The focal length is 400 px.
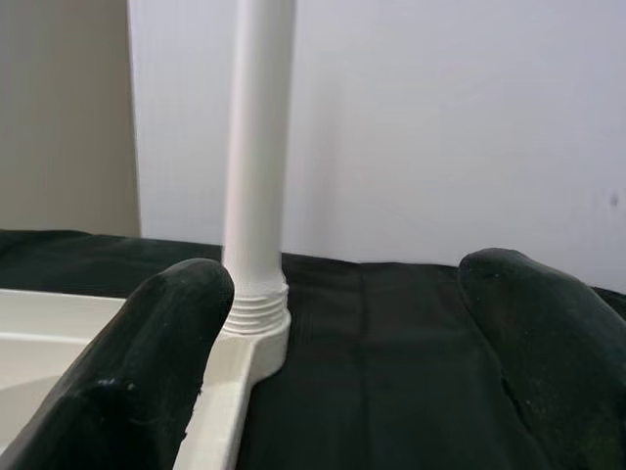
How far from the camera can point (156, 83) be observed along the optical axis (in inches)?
18.30

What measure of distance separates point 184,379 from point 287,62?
0.23 m

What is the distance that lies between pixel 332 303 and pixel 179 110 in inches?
11.44

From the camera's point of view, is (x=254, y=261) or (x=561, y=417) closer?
(x=561, y=417)

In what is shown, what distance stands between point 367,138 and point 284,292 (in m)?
0.23

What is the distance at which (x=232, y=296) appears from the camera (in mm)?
100

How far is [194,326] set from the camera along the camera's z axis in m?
0.08

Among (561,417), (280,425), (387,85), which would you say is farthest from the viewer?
(387,85)

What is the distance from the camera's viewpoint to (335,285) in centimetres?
39.6

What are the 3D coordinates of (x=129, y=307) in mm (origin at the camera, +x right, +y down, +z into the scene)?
(-33, 14, 72)

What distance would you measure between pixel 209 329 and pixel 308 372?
0.636ft

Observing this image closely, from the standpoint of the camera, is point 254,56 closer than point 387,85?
Yes

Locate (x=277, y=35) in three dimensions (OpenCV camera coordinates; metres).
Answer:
(-0.024, -0.121, 0.251)

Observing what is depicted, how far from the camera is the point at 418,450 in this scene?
208mm

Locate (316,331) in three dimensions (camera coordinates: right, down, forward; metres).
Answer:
(0.001, 0.081, 0.312)

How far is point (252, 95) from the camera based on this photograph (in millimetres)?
255

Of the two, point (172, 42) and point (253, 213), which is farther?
point (172, 42)

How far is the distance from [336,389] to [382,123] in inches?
11.34

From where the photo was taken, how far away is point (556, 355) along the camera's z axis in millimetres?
66

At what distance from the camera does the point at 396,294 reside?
388mm

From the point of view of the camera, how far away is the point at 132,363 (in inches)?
2.38

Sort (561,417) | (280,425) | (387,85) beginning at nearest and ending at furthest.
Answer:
(561,417) < (280,425) < (387,85)

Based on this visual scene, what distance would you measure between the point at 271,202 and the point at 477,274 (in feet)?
0.64
